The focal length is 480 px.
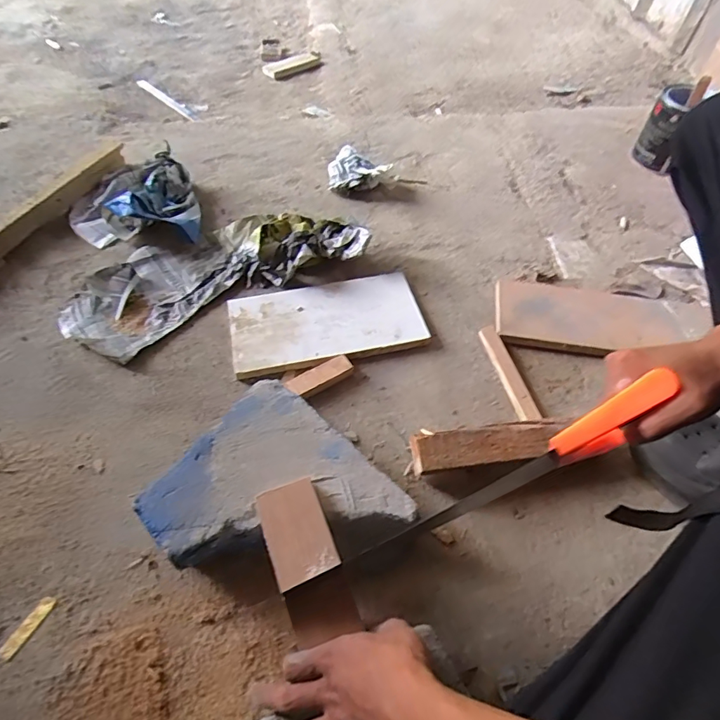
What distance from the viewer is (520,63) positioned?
1.350 metres

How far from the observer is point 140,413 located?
2.008 ft

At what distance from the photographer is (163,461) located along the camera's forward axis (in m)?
0.573

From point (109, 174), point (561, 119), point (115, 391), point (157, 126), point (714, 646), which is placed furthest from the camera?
point (561, 119)

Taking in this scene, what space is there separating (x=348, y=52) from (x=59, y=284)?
3.528 feet

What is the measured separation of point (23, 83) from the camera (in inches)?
44.27

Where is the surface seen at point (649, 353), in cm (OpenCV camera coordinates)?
(22.4, -0.5, 37.4)

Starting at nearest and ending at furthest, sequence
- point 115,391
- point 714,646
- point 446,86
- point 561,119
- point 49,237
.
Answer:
point 714,646
point 115,391
point 49,237
point 561,119
point 446,86

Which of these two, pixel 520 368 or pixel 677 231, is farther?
pixel 677 231

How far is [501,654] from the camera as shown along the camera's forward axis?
18.31 inches

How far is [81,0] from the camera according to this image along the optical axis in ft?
4.619

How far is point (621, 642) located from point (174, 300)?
663mm

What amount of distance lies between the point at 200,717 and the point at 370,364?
422 mm

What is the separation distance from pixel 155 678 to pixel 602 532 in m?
0.480

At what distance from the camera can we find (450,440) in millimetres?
539

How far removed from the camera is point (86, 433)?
0.591 metres

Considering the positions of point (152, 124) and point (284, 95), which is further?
point (284, 95)

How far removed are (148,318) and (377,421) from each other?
1.202 feet

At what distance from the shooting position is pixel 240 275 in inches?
29.14

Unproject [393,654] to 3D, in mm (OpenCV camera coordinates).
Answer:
(23, 196, 322)

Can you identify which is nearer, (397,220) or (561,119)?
(397,220)

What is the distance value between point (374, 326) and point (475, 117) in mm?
684

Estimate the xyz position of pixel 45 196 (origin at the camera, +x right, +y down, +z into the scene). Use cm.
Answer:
(-51.0, -26.5, 77.6)
